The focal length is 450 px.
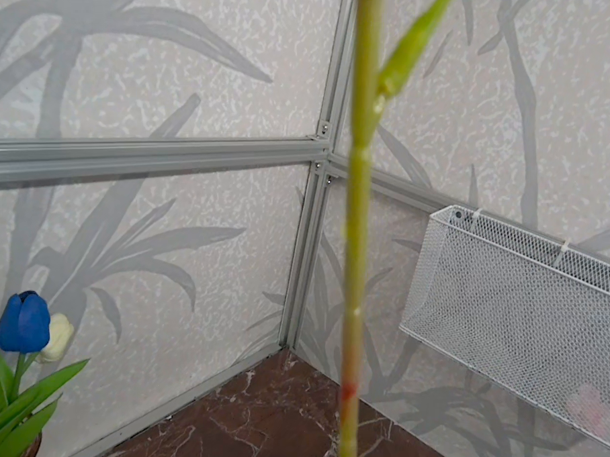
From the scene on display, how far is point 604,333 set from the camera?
1.835 ft

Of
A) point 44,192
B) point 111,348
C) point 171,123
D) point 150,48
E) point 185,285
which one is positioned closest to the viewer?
point 44,192

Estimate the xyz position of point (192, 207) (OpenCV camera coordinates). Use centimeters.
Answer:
(-15.7, -2.7, 66.9)

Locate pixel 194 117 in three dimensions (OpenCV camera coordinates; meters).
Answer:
(-0.141, -0.134, 0.618)

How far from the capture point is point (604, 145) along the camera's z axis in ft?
1.876

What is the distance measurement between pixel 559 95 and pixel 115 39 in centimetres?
55.6

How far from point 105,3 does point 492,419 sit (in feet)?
2.503

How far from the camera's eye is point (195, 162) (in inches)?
23.05

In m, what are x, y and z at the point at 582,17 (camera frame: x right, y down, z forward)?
(0.365, -0.258, 0.570)

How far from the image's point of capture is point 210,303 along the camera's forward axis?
2.523ft

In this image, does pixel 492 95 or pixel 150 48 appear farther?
pixel 492 95

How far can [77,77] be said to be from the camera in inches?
19.39

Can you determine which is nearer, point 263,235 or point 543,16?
point 543,16

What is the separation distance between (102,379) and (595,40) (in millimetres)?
786

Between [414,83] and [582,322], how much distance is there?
0.420 metres

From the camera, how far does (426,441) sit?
80.7cm

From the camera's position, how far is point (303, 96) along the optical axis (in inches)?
30.12

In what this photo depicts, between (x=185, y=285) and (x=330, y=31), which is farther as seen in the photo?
(x=330, y=31)

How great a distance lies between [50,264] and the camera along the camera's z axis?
1.767 ft

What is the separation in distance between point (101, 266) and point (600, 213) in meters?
0.662

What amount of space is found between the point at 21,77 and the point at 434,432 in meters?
0.773

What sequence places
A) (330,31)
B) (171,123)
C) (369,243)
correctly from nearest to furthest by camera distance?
(171,123), (330,31), (369,243)

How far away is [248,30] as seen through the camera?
0.635m
